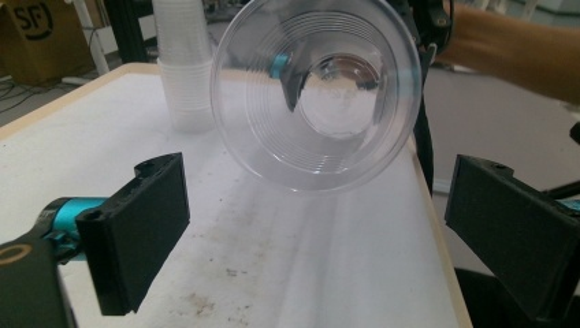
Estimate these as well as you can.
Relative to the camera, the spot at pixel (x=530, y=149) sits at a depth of 1.55 meters.
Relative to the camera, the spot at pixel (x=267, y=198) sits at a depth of 0.30 meters.
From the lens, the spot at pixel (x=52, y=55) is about 2.00 meters away.
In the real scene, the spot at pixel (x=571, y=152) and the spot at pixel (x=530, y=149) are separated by 0.21 meters, point to point.
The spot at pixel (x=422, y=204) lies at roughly 0.30 meters from the camera.
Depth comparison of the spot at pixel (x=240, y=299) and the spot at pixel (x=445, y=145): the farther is the spot at pixel (x=445, y=145).
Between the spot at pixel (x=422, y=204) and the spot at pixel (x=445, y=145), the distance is 1.43 meters.
